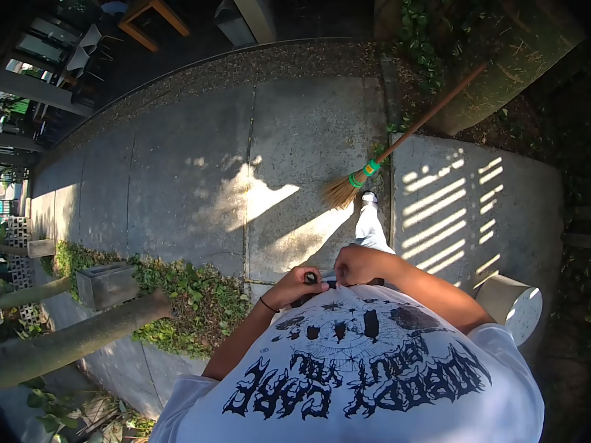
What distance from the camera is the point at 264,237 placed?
1595 millimetres

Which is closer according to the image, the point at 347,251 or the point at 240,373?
the point at 240,373

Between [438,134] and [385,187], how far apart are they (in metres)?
0.561

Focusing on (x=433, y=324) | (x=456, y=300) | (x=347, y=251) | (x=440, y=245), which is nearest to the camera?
(x=433, y=324)

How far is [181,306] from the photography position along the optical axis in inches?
67.01

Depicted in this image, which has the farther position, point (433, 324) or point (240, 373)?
point (433, 324)

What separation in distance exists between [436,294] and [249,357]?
0.335 meters

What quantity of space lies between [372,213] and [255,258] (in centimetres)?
86.5

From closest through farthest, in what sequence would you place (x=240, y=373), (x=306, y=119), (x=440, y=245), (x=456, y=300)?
1. (x=240, y=373)
2. (x=456, y=300)
3. (x=440, y=245)
4. (x=306, y=119)

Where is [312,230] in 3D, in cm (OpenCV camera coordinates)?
(11.3, 6.2, 154.1)

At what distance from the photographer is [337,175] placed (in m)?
1.504

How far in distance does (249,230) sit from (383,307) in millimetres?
1421

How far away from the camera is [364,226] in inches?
47.15

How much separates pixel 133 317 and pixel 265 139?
166.1 centimetres

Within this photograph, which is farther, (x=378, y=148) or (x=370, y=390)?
(x=378, y=148)

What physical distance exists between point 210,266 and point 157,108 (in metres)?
1.661

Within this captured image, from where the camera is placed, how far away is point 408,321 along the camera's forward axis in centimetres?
23.4

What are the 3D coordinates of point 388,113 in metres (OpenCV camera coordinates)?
(0.660, -0.773, 1.392)

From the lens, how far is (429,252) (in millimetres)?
1217

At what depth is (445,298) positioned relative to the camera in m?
0.328

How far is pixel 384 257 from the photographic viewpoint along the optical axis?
42.8cm

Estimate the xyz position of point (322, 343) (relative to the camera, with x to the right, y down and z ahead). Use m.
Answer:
(0.031, 0.139, 0.232)

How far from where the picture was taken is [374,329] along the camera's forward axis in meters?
0.237
